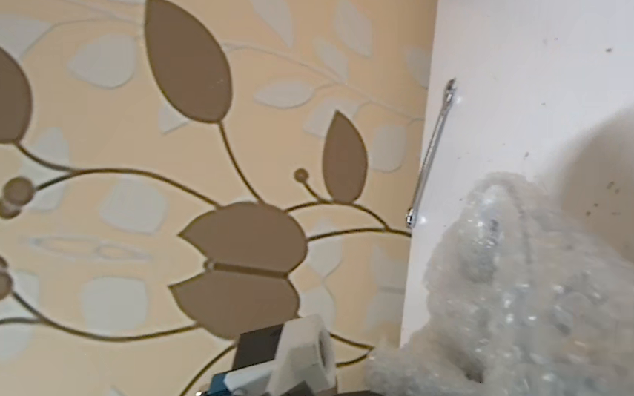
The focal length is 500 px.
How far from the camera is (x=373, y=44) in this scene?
70.1 centimetres

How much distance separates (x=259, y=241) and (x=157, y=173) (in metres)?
0.134

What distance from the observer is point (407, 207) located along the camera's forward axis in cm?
67.2

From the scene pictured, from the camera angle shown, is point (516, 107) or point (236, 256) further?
point (236, 256)

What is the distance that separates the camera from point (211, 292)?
25.09 inches

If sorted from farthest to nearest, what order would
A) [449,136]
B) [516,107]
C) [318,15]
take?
[318,15] → [449,136] → [516,107]

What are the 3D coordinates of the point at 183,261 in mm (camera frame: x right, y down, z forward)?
(-146, 72, 641)

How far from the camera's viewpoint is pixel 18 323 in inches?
24.33

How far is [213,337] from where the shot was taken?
2.067 feet

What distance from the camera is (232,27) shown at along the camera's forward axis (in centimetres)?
68.9

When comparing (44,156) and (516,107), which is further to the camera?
(44,156)

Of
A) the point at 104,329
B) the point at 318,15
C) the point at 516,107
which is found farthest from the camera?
the point at 318,15

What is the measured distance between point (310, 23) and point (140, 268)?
35.2 centimetres

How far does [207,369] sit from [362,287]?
0.201 meters

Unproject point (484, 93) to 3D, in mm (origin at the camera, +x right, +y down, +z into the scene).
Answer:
(126, -73, 362)

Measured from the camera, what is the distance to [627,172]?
16.9 centimetres

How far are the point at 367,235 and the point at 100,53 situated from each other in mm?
361

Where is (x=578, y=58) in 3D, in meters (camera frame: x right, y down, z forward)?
(0.125, -0.064, 0.223)

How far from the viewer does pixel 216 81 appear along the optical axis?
2.219 ft

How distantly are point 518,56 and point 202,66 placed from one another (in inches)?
18.07

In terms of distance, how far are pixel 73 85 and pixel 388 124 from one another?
36.0cm

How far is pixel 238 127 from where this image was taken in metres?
0.670

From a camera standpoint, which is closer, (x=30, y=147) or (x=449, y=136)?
(x=449, y=136)
